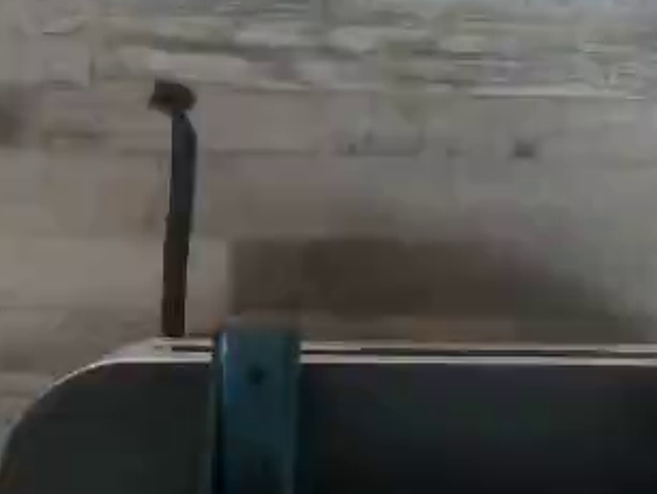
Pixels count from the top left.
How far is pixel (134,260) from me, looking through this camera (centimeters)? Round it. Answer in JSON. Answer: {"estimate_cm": 101}
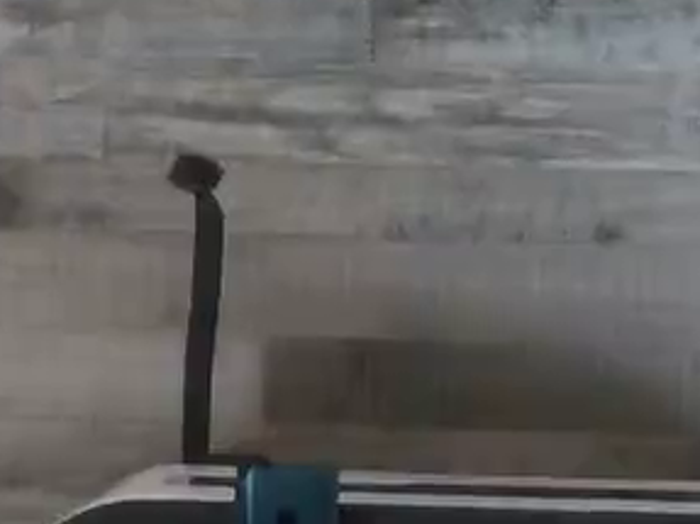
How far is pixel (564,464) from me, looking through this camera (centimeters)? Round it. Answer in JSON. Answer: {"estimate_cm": 96}
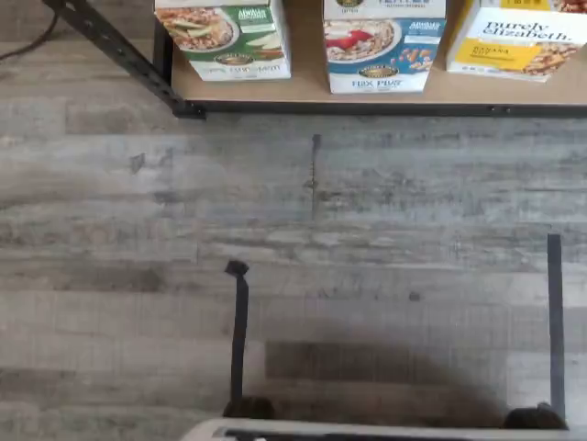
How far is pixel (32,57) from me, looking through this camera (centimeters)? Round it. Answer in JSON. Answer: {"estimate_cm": 91}
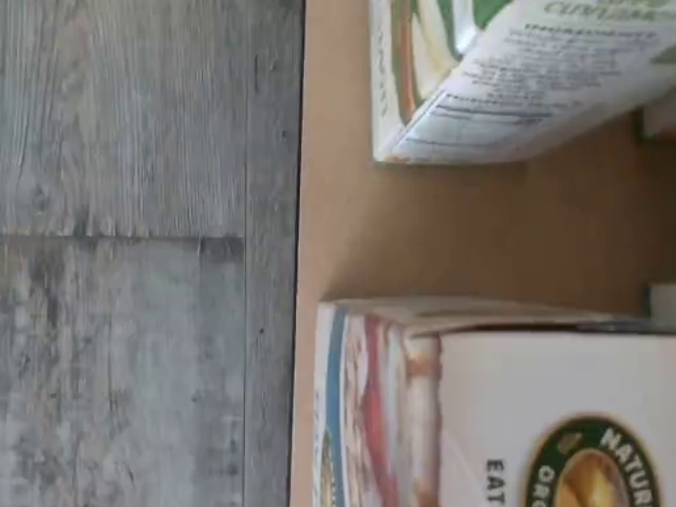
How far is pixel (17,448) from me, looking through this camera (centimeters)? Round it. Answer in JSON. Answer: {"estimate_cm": 39}
